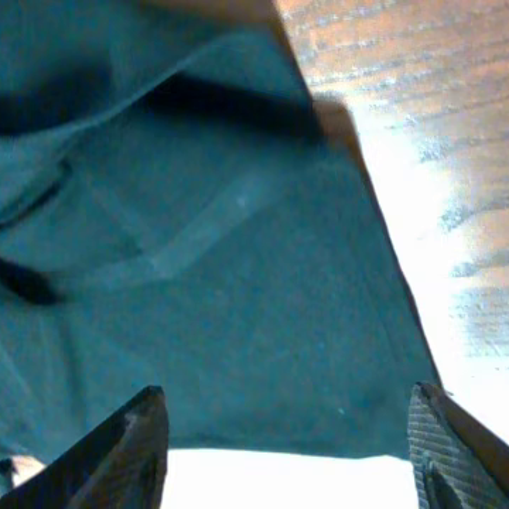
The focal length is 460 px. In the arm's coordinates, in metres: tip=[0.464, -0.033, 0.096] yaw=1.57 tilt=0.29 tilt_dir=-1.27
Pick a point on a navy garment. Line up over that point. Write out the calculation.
Navy garment: pixel (112, 238)
Spot straight below the gripper: (358, 214)
Gap right in the picture ≈ -0.117 m
Gap up in the picture ≈ -0.026 m
Picture right, in the arm's axes = (cos(yaw), sin(yaw)) = (cos(1.57), sin(1.57)) = (0.001, 1.000)
Picture up, in the arm's axes = (-sin(yaw), cos(yaw)) = (-1.000, 0.001)
Move = gap right × picture right + gap up × picture up = -0.117 × (0.001, 1.000) + (-0.026) × (-1.000, 0.001) = (0.026, -0.117) m
Target = tip + move = (0.464, -0.033) + (0.026, -0.117) = (0.490, -0.150) m
Distance to move = √(0.026² + (-0.117)²) = 0.120 m
Lined up before moving (within 0.02 m)? 0.120 ≥ 0.02, so no
